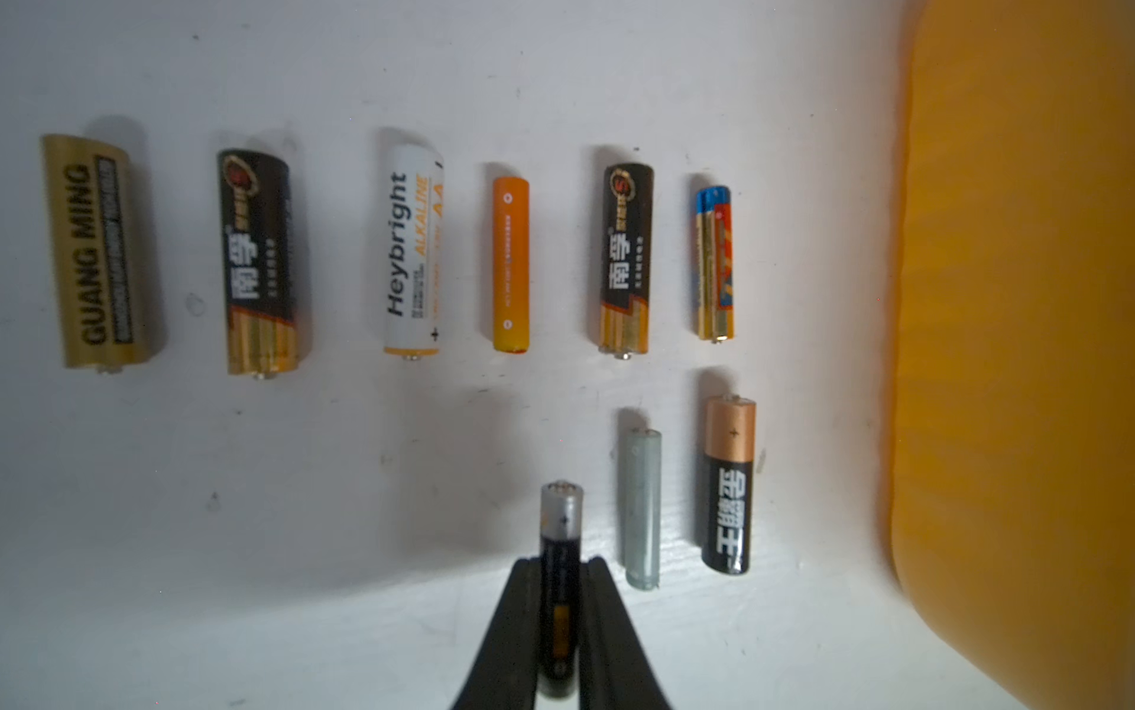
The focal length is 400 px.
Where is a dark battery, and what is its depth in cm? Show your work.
Pixel: (628, 178)
Edge pixels: (601, 260), (649, 261)
Size in pixels = √((649 − 601)² + (261 − 260)²) = 48 px
Physical size ≈ 1.3 cm
Distance from the camera = focal length × physical size / size in pixels = 400 × 1.3 / 48 = 10.8 cm
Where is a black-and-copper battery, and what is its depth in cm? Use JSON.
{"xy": [254, 173], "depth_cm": 9.0}
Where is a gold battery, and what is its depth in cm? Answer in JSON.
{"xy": [100, 289], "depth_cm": 8.9}
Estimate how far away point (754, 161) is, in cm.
12.5
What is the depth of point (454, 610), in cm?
11.5
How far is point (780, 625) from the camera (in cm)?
13.4
